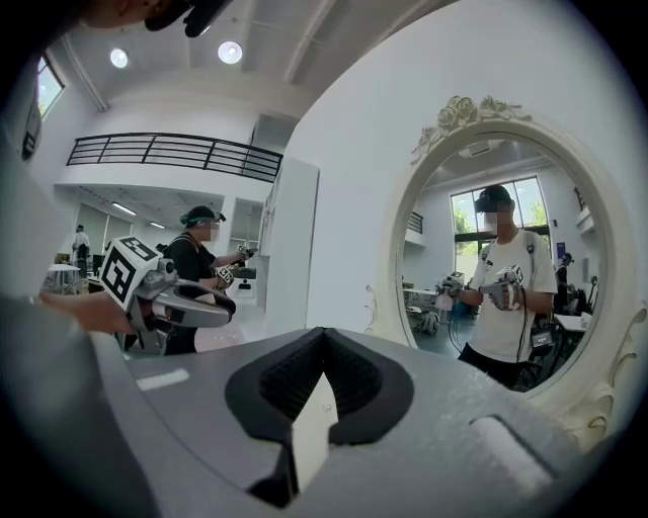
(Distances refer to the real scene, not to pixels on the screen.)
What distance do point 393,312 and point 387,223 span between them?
0.783 ft

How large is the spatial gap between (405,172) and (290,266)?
730 millimetres

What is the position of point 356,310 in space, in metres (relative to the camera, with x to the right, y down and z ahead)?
(0.114, 0.194, 0.516)

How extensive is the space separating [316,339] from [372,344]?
1.44 inches

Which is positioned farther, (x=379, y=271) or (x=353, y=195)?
(x=353, y=195)

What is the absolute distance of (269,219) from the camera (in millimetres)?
1109

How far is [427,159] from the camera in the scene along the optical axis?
0.983ft

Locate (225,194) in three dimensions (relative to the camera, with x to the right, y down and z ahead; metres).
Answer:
(-1.841, -1.128, 2.440)

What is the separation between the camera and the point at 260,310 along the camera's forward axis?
1.39 meters

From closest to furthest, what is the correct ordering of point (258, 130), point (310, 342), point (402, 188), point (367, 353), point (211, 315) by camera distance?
point (367, 353), point (310, 342), point (211, 315), point (402, 188), point (258, 130)

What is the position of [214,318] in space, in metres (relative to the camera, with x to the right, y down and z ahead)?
(-0.144, 0.082, 0.166)

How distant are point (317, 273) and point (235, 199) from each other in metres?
2.62

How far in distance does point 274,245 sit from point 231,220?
87.86 inches

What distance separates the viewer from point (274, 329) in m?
0.81

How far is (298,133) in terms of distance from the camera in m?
2.08

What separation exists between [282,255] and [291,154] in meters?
2.18

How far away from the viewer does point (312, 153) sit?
3.945ft

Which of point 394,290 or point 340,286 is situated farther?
point 340,286

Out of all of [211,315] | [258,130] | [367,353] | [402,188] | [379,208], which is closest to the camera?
[367,353]

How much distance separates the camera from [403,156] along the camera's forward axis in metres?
0.38

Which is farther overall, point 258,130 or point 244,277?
point 258,130

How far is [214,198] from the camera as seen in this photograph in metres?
2.63

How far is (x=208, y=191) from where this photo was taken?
2.29 metres
